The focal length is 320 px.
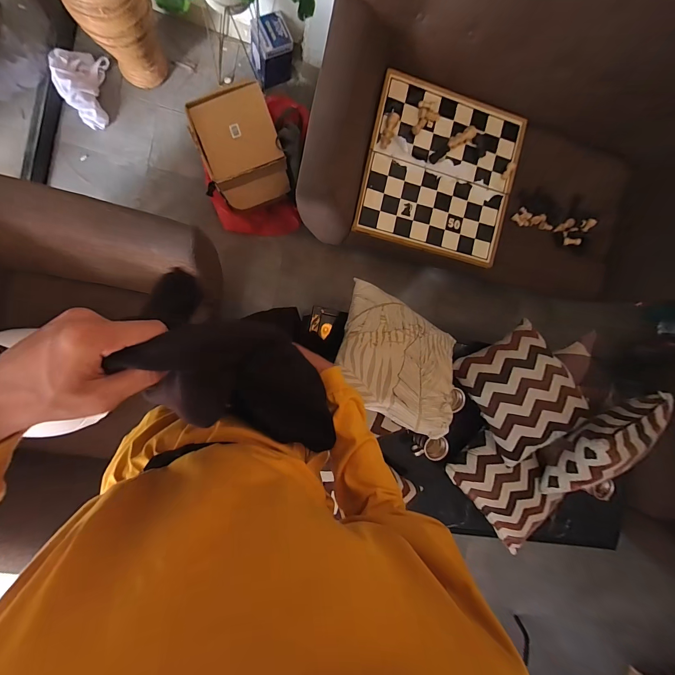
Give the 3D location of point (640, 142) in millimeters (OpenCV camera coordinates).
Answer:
(987, -638, 1058)

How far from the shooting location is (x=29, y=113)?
3.960 feet

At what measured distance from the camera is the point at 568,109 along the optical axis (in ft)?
3.979

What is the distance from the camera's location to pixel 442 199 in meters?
1.069

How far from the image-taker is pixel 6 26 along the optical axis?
1195 mm

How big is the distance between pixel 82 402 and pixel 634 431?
3.536 ft

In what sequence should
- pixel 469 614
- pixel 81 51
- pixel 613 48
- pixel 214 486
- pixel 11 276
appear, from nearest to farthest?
1. pixel 469 614
2. pixel 214 486
3. pixel 11 276
4. pixel 613 48
5. pixel 81 51

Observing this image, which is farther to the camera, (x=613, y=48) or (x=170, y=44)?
(x=170, y=44)

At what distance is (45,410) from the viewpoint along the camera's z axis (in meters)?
0.217

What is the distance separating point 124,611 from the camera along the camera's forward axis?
0.642 ft

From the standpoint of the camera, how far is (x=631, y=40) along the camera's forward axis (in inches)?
38.35

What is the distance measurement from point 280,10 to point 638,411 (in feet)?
5.647

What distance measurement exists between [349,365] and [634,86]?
4.162ft

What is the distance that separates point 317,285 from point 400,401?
78.8cm

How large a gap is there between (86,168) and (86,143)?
0.293ft

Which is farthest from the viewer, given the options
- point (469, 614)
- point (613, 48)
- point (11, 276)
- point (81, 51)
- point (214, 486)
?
point (81, 51)

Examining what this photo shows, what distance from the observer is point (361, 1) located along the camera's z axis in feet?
2.486

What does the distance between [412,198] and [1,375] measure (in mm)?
1057

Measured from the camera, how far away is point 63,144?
1.234 meters

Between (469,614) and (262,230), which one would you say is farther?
(262,230)

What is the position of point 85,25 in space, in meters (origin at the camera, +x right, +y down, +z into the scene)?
(-0.779, -0.964, 1.002)

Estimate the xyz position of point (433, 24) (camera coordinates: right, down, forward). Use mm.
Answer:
(261, -849, 879)

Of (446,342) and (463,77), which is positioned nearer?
(446,342)
